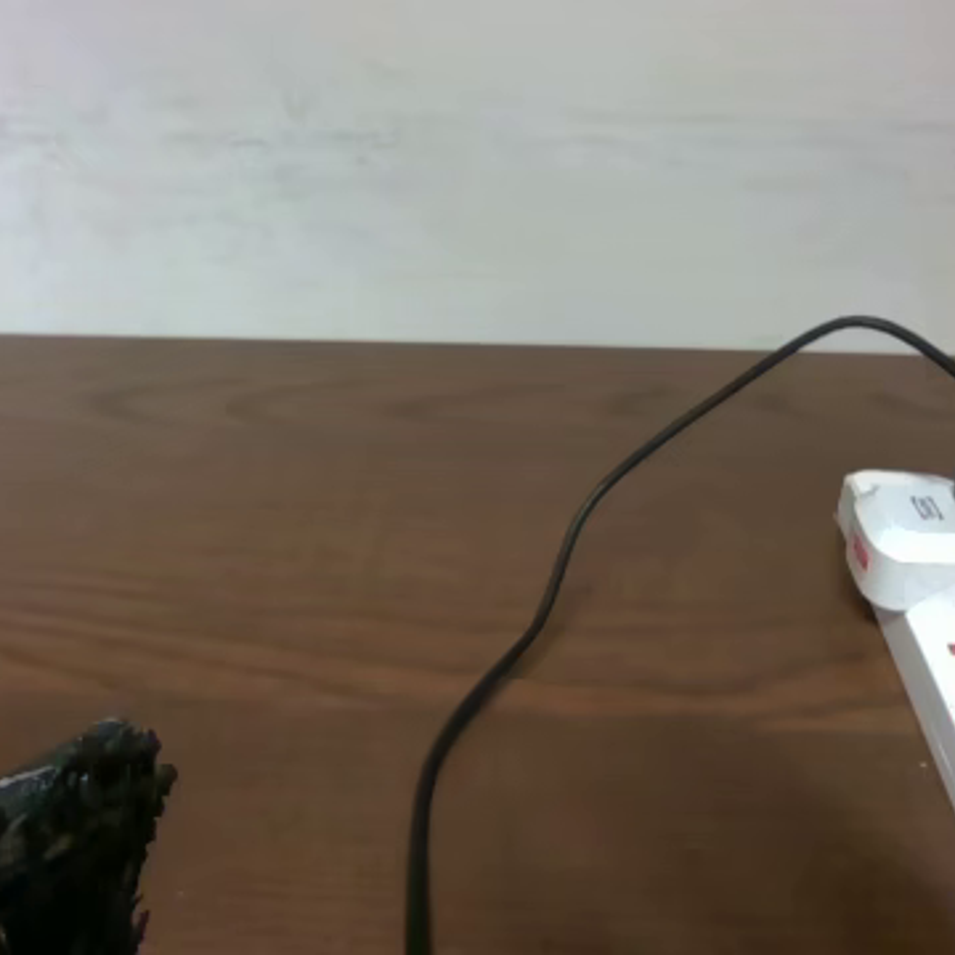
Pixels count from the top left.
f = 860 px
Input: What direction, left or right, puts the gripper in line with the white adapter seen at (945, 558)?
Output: right
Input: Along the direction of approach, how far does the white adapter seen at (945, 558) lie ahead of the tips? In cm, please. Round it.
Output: 21
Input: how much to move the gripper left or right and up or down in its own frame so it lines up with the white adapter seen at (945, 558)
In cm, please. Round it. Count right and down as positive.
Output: 15, 9
